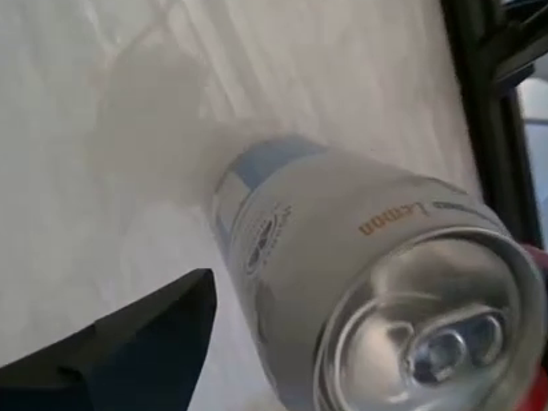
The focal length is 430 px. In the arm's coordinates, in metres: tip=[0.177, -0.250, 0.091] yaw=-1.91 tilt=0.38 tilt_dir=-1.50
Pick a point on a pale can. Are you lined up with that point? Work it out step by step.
Pale can: at (368, 300)
Where the gripper would land: (368, 294)
Gap right in the image ≈ -0.012 m
Gap up in the image ≈ 0.010 m
Image right, in the arm's axes = (cos(yaw), sin(yaw)) = (cos(-1.91), sin(-1.91)) = (-0.333, -0.943)
Image up, in the arm's axes = (-sin(yaw), cos(yaw)) = (0.943, -0.333)
Move = gap right × image right + gap up × image up = -0.012 × (-0.333, -0.943) + 0.010 × (0.943, -0.333) = (0.013, 0.008) m
Target = tip + move = (0.177, -0.250) + (0.013, 0.008) = (0.190, -0.242) m
Distance to move = √(0.013² + 0.008²) = 0.015 m
Lined up (within 0.02 m)? 0.015 < 0.02, so yes
